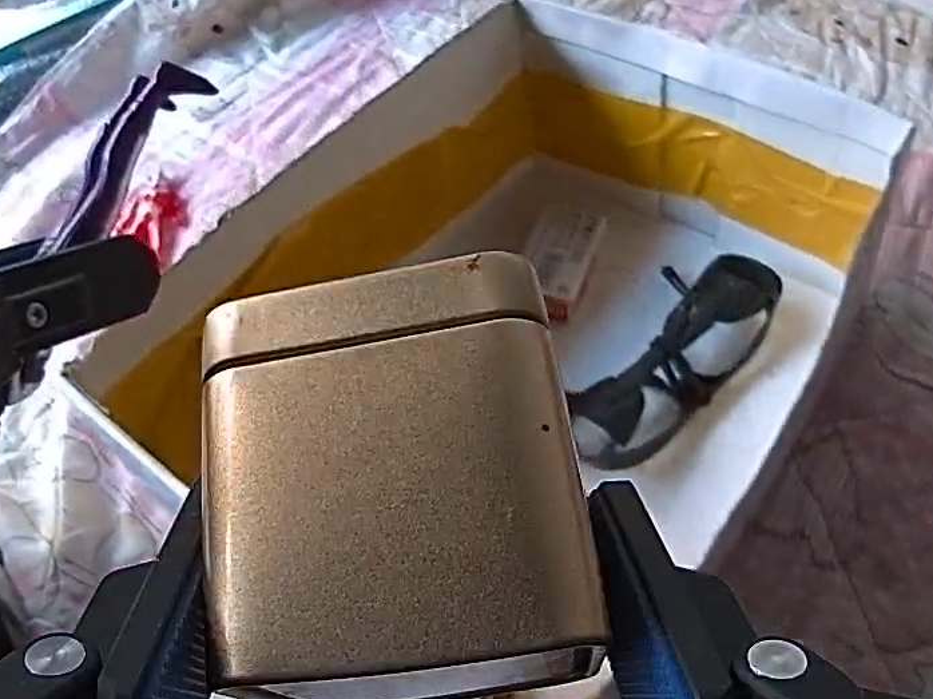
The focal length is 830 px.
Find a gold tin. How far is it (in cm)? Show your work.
Pixel: (398, 481)
Endpoints: (205, 519), (574, 457)
Size in pixels = √((574 − 205)² + (519 − 457)²) = 374 px
Actual size ≈ 4.6 cm
Depth = focal length × actual size / size in pixels = 830 × 4.6 / 374 = 10.2 cm
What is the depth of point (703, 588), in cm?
9.0
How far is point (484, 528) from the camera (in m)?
0.090
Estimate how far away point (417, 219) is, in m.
0.441
